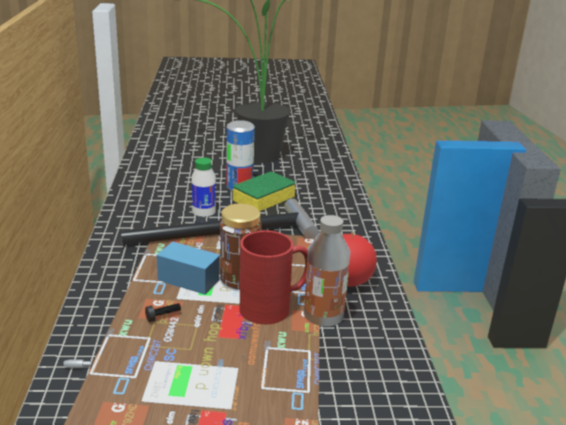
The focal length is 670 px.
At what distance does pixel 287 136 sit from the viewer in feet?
5.338

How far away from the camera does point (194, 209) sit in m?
1.242

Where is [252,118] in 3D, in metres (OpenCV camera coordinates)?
(-0.064, -0.199, 1.415)

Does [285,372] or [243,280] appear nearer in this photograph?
[285,372]

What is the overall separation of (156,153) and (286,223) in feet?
1.452

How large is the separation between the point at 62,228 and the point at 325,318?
4.465ft

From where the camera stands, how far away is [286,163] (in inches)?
58.27

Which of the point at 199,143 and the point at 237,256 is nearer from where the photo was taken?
the point at 237,256

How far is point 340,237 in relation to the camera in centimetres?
91.4

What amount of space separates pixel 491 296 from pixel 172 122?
1458 millimetres

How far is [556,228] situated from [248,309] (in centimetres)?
147.3

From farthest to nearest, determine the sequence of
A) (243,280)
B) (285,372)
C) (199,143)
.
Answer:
(199,143), (243,280), (285,372)

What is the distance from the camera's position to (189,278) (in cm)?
100.8

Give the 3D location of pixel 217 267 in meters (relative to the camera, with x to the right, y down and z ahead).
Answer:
(-0.101, 0.085, 1.027)

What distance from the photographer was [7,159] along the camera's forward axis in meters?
1.563

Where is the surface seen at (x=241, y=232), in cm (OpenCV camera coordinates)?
(-6.0, 2.9, 97.7)

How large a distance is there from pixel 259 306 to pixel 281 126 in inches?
23.43

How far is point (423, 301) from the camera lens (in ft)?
8.378

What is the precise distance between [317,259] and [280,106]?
65.2cm

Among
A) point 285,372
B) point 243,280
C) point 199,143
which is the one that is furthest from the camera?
point 199,143

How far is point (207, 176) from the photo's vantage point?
1.209 m

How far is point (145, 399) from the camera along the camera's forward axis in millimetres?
806
